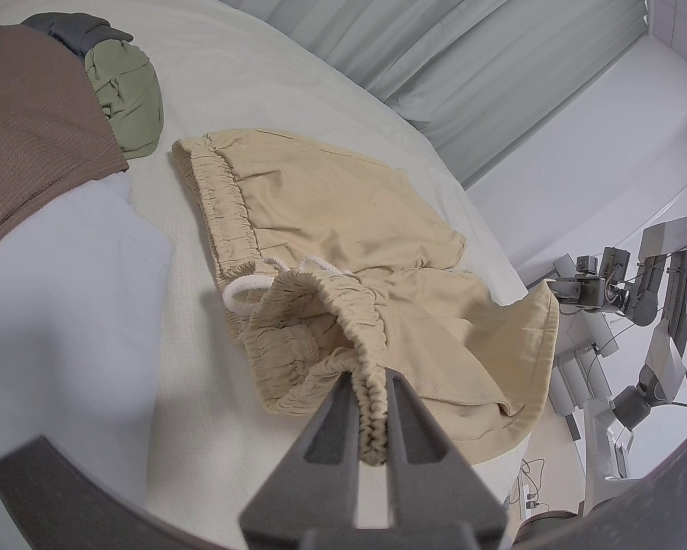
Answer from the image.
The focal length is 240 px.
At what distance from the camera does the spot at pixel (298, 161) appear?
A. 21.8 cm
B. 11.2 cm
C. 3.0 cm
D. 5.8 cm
A
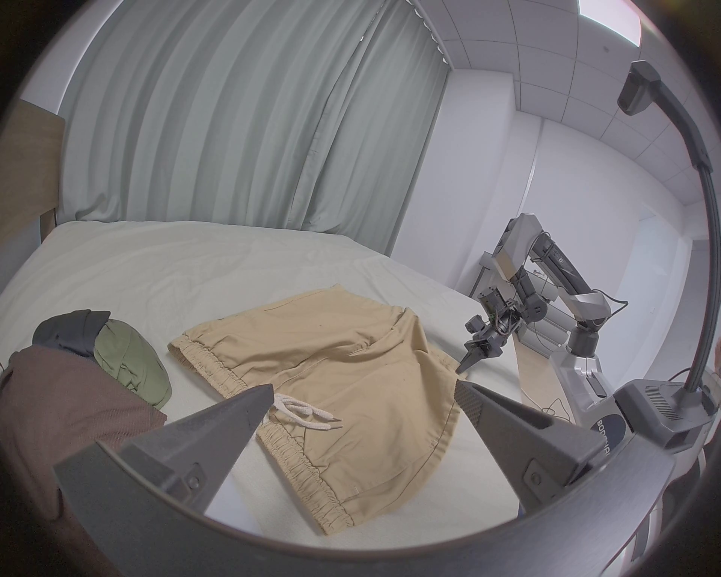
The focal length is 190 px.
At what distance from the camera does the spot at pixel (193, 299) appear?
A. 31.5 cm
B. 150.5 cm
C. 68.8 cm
A
